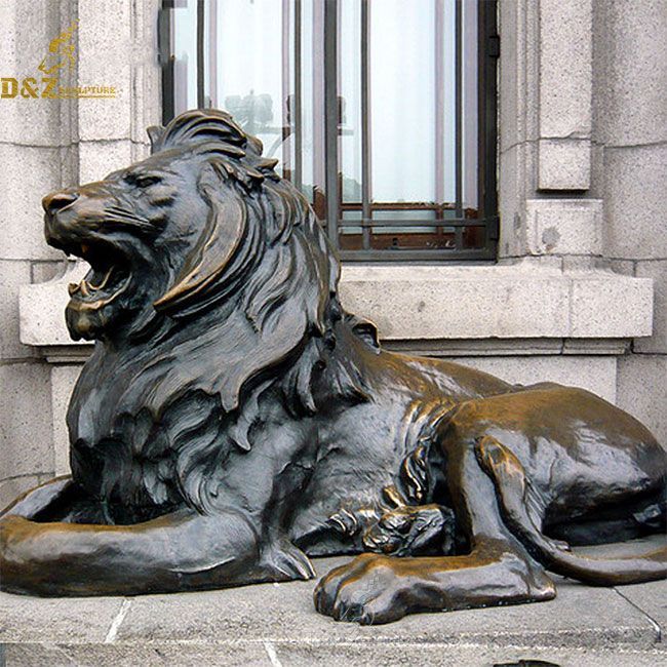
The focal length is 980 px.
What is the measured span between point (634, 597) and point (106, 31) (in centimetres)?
333

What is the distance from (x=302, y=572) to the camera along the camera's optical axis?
284 centimetres

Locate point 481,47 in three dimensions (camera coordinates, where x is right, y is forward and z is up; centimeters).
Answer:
(75, 496, 145)

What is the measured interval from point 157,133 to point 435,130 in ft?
7.15

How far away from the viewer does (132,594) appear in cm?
266

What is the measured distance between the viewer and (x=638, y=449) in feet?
10.4

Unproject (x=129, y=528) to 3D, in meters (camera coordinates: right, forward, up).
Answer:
(-0.56, 2.67, -0.53)

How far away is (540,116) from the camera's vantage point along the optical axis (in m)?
4.59

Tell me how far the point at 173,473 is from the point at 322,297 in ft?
2.25

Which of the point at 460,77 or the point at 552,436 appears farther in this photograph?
the point at 460,77

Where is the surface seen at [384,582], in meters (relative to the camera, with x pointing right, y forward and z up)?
(0.13, 2.56, -0.65)

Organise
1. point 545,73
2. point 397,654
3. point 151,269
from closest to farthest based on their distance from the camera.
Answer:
point 397,654, point 151,269, point 545,73

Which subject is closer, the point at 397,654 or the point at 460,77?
the point at 397,654

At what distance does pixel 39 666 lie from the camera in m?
2.39

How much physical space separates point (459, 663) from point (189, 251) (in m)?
1.36

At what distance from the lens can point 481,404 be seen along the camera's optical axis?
3.08 metres

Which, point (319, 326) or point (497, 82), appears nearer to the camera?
point (319, 326)

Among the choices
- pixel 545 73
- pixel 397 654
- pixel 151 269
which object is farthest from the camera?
pixel 545 73

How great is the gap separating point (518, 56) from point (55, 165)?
2267 mm

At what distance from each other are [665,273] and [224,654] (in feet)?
10.3

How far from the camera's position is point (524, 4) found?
182 inches

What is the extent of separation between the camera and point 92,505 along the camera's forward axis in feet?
10.3

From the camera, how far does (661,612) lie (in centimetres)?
262
